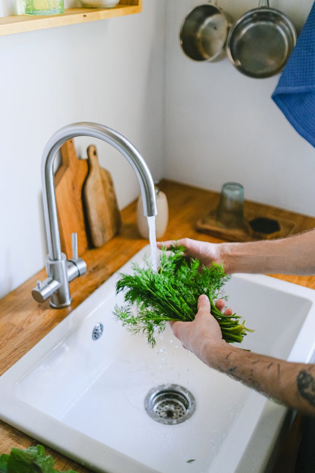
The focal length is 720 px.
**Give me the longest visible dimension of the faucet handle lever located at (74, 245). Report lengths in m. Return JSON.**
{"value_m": 0.056}

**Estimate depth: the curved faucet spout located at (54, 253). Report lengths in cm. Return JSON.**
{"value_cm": 150.3}

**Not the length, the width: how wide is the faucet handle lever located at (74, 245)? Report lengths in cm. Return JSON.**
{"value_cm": 1.1}

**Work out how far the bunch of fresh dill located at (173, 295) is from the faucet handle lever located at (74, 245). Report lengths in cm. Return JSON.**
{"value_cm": 26.6}

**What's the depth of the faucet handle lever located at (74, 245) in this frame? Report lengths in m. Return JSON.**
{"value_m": 1.559}

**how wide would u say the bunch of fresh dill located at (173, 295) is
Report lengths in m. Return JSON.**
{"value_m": 0.208}

